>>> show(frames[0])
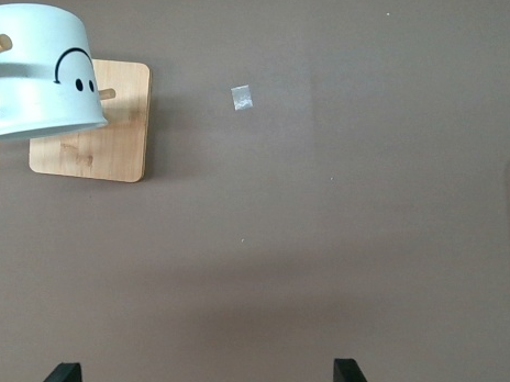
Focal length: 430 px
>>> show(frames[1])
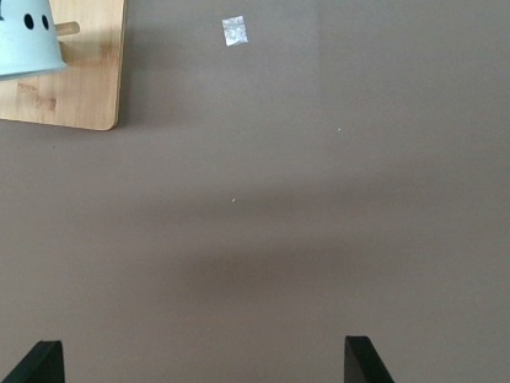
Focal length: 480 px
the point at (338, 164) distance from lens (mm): 551
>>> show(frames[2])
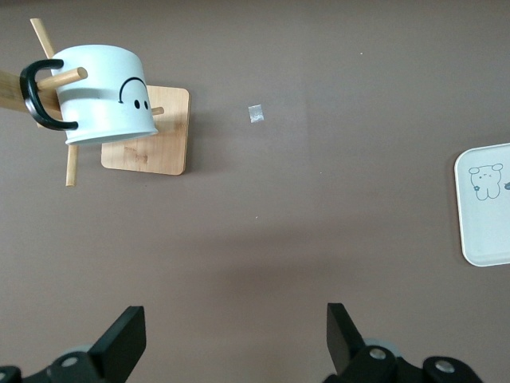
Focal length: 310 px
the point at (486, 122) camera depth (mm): 547
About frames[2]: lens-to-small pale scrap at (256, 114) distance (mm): 571
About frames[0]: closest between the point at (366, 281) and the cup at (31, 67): cup at (31, 67)
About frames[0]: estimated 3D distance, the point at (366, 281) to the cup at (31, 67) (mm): 473
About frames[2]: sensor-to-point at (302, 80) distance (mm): 560
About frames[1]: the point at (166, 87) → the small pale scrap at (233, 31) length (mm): 100
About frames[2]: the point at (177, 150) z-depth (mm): 572
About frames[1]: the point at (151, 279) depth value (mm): 581
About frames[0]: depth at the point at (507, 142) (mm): 569
